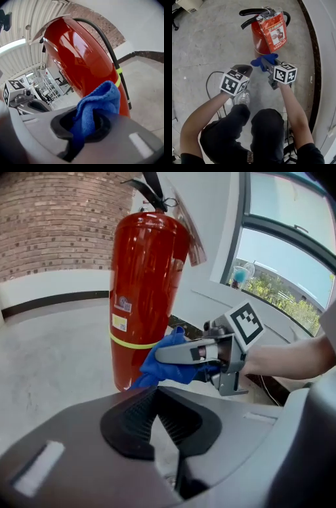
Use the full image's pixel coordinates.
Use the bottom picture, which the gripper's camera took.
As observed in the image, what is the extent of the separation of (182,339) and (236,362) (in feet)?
0.323

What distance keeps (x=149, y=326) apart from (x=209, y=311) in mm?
501

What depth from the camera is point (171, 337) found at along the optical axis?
0.184 m

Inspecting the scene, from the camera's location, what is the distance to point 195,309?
0.600 m

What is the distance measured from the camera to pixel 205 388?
37.5cm

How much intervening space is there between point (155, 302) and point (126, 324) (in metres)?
0.058

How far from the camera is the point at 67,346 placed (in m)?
0.317

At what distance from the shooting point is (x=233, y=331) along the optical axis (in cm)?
13.3

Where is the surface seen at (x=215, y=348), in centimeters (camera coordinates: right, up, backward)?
(7.6, -1.3, -15.5)

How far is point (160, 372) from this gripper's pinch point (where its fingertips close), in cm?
5.5

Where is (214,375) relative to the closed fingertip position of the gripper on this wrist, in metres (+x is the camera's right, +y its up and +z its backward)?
(0.086, -0.008, -0.048)

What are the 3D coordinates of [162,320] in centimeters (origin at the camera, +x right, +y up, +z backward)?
(-0.8, 3.4, -17.2)

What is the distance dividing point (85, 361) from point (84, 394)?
0.138 meters

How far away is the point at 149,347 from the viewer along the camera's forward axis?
7.31 inches

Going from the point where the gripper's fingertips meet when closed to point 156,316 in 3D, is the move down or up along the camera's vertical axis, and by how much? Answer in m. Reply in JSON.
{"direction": "up", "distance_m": 0.092}

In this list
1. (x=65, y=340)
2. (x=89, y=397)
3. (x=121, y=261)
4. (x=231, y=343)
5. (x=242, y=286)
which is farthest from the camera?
(x=242, y=286)

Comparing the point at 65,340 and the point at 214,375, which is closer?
the point at 214,375

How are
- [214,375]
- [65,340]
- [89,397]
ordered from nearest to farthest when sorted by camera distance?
[214,375]
[89,397]
[65,340]

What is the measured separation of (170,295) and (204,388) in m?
0.378

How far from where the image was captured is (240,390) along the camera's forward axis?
15.5cm

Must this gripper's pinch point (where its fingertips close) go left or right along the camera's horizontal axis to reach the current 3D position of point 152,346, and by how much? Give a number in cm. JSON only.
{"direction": "left", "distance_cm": 2.4}

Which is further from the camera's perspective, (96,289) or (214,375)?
(96,289)

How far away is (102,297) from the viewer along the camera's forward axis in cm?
98.0

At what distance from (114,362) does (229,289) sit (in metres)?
0.598

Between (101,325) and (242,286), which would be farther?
(101,325)

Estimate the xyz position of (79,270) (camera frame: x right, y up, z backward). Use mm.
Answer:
(-896, 744, -655)

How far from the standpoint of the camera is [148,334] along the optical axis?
6.61 inches
